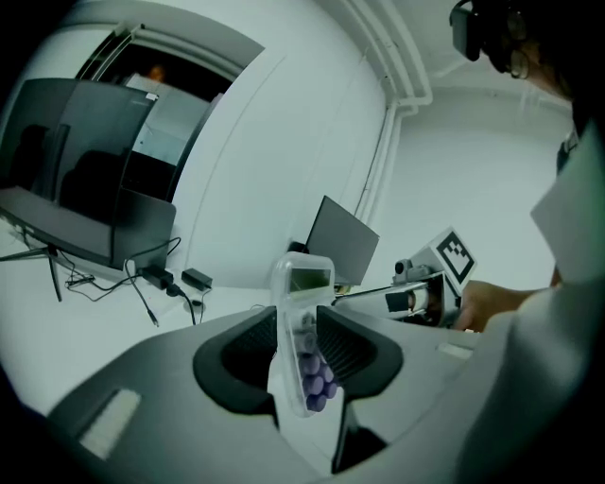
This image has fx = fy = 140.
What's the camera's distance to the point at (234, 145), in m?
Its depth is about 0.450 m.
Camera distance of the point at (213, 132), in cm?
Somewhere near 37.7 cm.
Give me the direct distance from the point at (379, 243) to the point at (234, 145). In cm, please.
Roughly 122.7 cm in a straight line.
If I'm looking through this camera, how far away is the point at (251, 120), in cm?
Approximately 45.1 cm.
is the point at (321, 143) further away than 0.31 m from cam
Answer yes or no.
Yes
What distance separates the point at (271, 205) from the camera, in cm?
62.8 cm, roughly.
